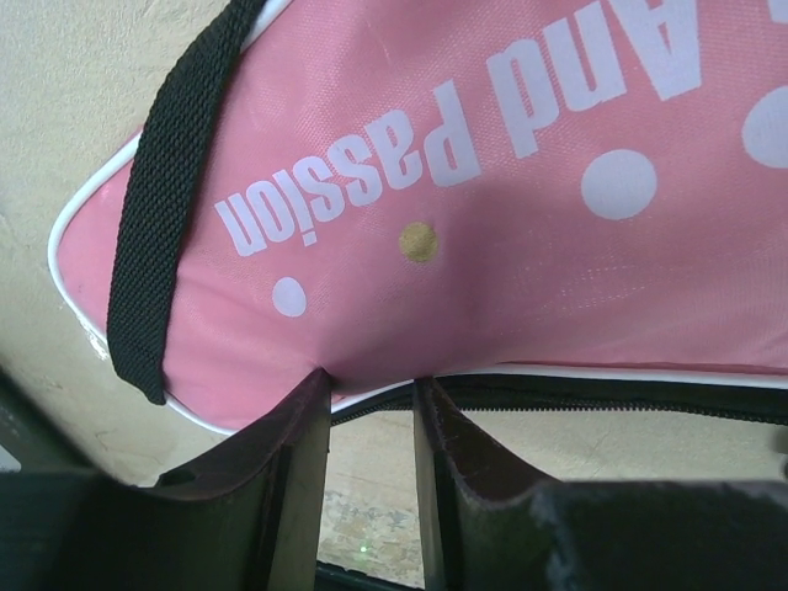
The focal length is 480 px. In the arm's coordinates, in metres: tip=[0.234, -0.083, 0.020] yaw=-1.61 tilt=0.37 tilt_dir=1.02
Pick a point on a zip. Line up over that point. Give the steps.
Zip: at (474, 393)
Going straight down, the gripper lands at: (375, 378)
Offset right in the picture: about 0.030 m
Offset up in the picture: about -0.001 m
Picture right, in the arm's axes = (cos(yaw), sin(yaw)) = (cos(-1.61), sin(-1.61)) = (-0.039, -0.999)
Picture up, in the arm's axes = (-sin(yaw), cos(yaw)) = (0.999, -0.039)
Move = offset right * picture right + offset up * picture up = 0.030 * (-0.039, -0.999) + (-0.001) * (0.999, -0.039) = (-0.002, -0.030) m
Target = tip + move = (0.234, -0.083) + (-0.002, -0.030) = (0.232, -0.113) m
Length of the move = sqrt((-0.002)^2 + (-0.030)^2) = 0.030 m
Already lined up (within 0.02 m)? 0.030 >= 0.02, so no
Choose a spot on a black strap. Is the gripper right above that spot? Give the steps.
Black strap: at (168, 166)
Going straight down, the gripper lands at: (375, 378)
Offset right in the picture: about -0.054 m
Offset up in the picture: about 0.062 m
Picture right, in the arm's axes = (cos(yaw), sin(yaw)) = (cos(-1.61), sin(-1.61)) = (-0.039, -0.999)
Picture up, in the arm's axes = (-sin(yaw), cos(yaw)) = (0.999, -0.039)
Move = offset right * picture right + offset up * picture up = -0.054 * (-0.039, -0.999) + 0.062 * (0.999, -0.039) = (0.064, 0.052) m
Target = tip + move = (0.234, -0.083) + (0.064, 0.052) = (0.298, -0.031) m
Length of the move = sqrt(0.064^2 + 0.052^2) = 0.082 m
Lined up (within 0.02 m)? 0.082 >= 0.02, so no
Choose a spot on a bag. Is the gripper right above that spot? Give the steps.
Bag: at (400, 191)
Going straight down, the gripper lands at: (375, 378)
Offset right in the picture: about 0.007 m
Offset up in the picture: about 0.063 m
Picture right, in the arm's axes = (cos(yaw), sin(yaw)) = (cos(-1.61), sin(-1.61)) = (-0.039, -0.999)
Picture up, in the arm's axes = (-sin(yaw), cos(yaw)) = (0.999, -0.039)
Move = offset right * picture right + offset up * picture up = 0.007 * (-0.039, -0.999) + 0.063 * (0.999, -0.039) = (0.063, -0.009) m
Target = tip + move = (0.234, -0.083) + (0.063, -0.009) = (0.297, -0.092) m
Length of the move = sqrt(0.063^2 + (-0.009)^2) = 0.064 m
Lined up (within 0.02 m)? 0.064 >= 0.02, so no
